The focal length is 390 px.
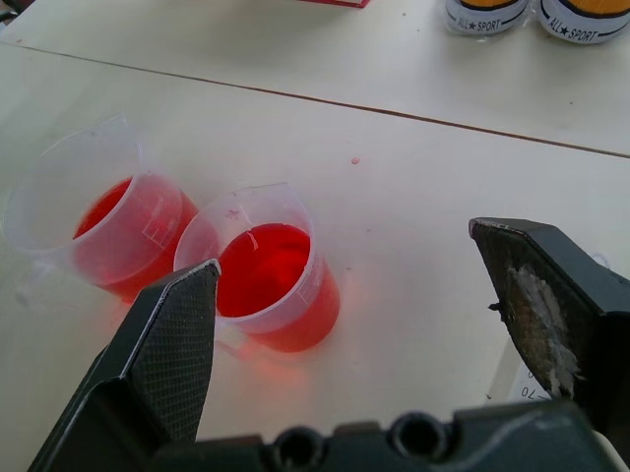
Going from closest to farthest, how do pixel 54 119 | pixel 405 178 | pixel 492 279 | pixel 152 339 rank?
pixel 152 339
pixel 492 279
pixel 405 178
pixel 54 119

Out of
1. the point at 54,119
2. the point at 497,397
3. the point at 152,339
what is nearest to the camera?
the point at 152,339

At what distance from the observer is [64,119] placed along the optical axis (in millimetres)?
394

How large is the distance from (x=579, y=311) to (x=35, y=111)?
19.88 inches

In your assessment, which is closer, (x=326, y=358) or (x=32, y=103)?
(x=326, y=358)

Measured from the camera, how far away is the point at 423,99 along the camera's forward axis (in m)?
0.319

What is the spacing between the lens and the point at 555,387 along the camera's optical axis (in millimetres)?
70

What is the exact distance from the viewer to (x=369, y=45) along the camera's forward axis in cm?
36.2

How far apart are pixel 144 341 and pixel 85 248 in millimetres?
166

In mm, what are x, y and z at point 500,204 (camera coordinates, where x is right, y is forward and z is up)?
(129, 262, 21)

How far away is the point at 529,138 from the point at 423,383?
0.642ft

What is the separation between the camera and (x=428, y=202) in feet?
0.892

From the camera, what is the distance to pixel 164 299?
0.074 m

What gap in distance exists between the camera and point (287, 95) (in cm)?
35.0

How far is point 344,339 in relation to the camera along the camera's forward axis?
0.233 m

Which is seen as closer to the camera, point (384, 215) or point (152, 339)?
point (152, 339)

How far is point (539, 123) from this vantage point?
0.289 m

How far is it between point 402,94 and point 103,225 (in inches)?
9.86

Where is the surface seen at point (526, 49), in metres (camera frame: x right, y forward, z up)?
(0.182, 0.324, 0.156)

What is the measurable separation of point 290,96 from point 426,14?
15.9cm

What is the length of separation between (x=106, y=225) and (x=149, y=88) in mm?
249

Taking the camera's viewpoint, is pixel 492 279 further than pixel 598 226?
No

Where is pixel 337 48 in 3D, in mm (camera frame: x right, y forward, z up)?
(25, 367, 177)
